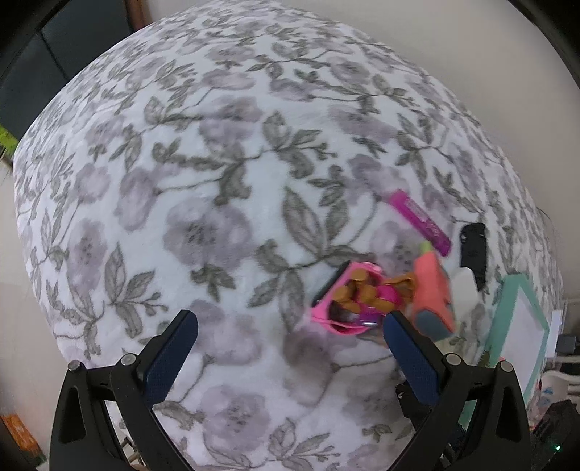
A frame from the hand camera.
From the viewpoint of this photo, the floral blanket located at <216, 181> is 17.1 cm away.
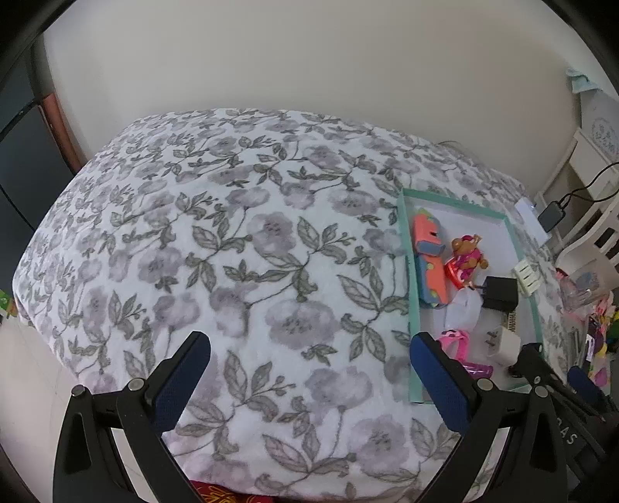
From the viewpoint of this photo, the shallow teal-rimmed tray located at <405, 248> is 29.2 cm away.
